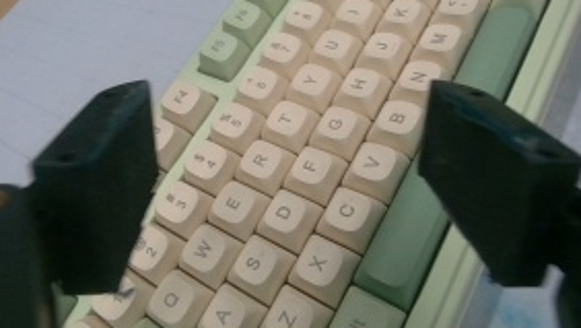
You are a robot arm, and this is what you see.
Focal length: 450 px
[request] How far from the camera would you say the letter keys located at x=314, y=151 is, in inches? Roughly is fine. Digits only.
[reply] 6
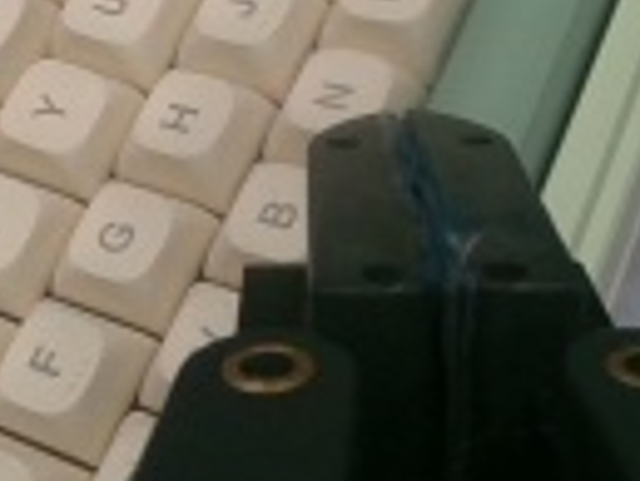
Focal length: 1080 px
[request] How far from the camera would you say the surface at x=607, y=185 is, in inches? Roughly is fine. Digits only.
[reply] 6
